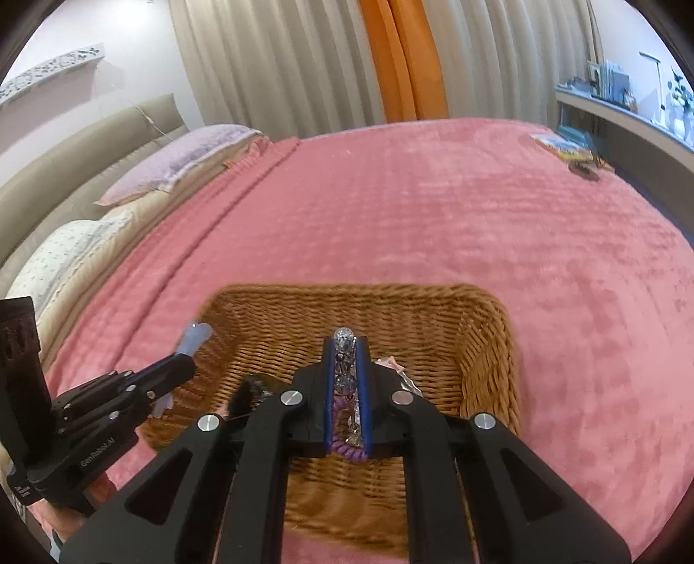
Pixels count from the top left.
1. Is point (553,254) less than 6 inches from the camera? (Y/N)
N.
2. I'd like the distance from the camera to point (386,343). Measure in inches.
9.1
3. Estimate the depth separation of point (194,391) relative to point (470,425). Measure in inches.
6.1
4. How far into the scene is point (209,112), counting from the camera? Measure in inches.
63.6
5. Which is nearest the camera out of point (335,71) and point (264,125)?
point (335,71)
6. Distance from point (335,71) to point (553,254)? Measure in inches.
67.7
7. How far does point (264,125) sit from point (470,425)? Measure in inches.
82.4
